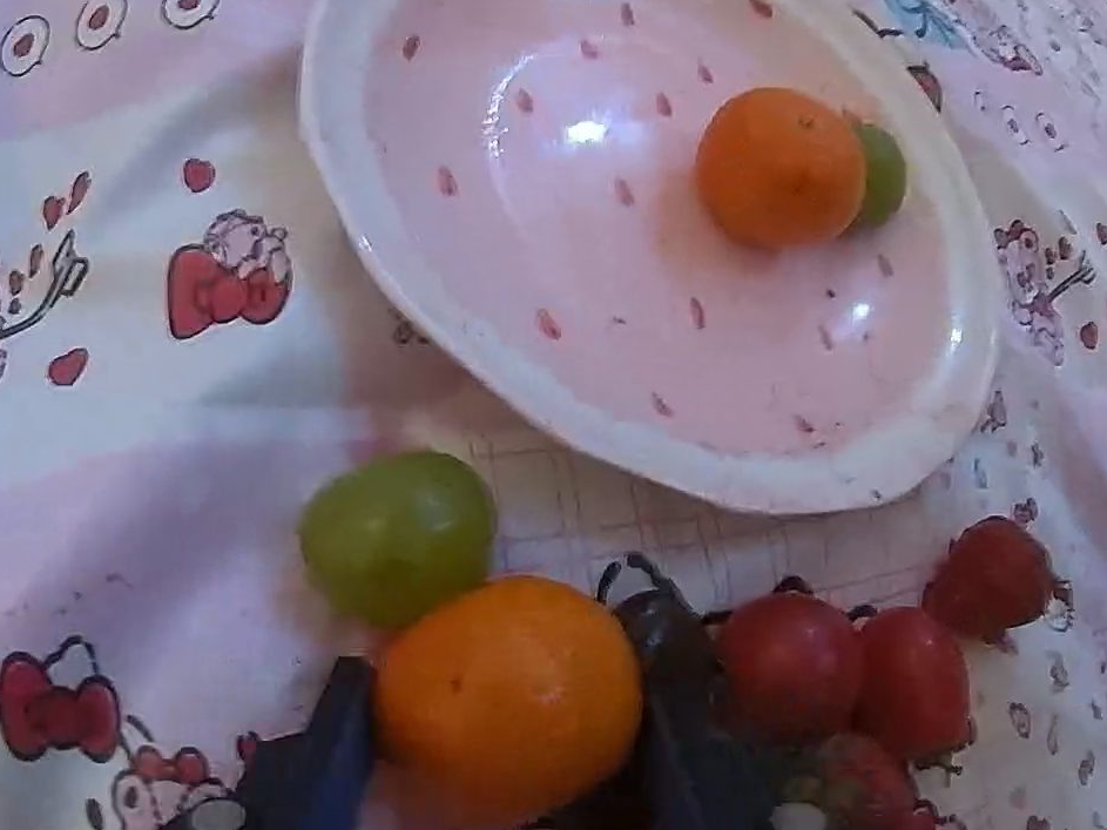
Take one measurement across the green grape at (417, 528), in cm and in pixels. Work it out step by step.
True size ≈ 3.2 cm
Opposite edges: (311, 580), (488, 495)
Size in the image = √((488 − 311)² + (580 − 495)²) = 196 px
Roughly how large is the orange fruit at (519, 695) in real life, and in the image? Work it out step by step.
True size ≈ 4.0 cm
Opposite edges: (387, 762), (628, 642)
Size in the image = √((628 − 387)² + (762 − 642)²) = 269 px
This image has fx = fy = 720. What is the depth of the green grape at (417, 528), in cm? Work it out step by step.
Depth = focal length × true size / size in the image = 720 × 3.2 / 196 = 11.8 cm
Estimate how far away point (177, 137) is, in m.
0.13
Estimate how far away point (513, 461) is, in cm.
14.1
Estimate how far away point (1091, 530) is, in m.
0.17
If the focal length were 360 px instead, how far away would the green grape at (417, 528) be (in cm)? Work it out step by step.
Depth = focal length × true size / size in the image = 360 × 3.2 / 196 = 5.9 cm
